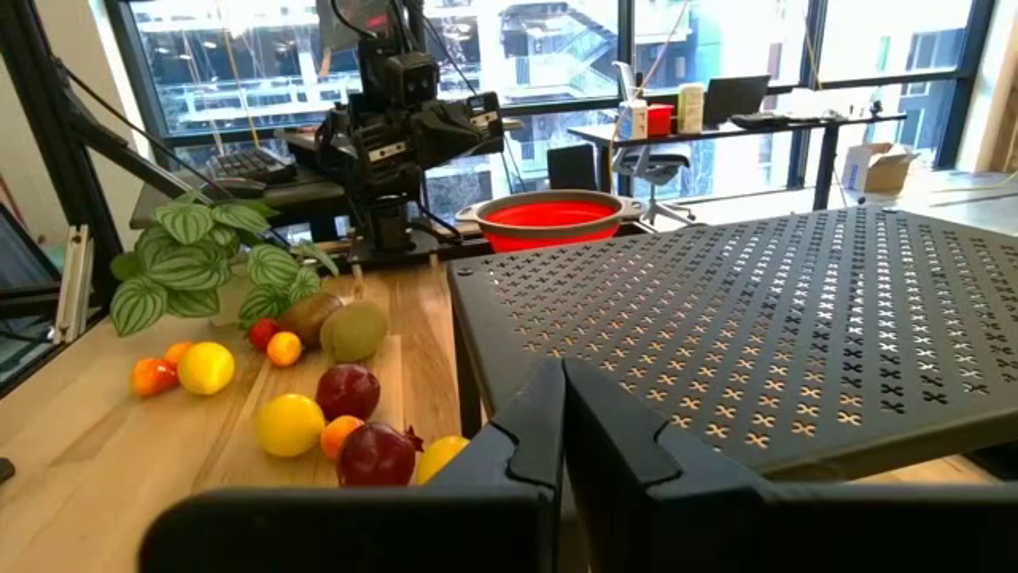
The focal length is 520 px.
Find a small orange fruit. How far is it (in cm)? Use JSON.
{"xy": [283, 344], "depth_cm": 50.6}
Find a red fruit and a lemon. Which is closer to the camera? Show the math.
Red fruit: pixel (347, 395), depth ≈ 39.7 cm
Lemon: pixel (207, 365), depth ≈ 45.8 cm
Depths: 39.7 < 45.8
Closer: red fruit
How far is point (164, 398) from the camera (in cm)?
46.9
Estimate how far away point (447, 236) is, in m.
0.832
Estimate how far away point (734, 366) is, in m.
0.195
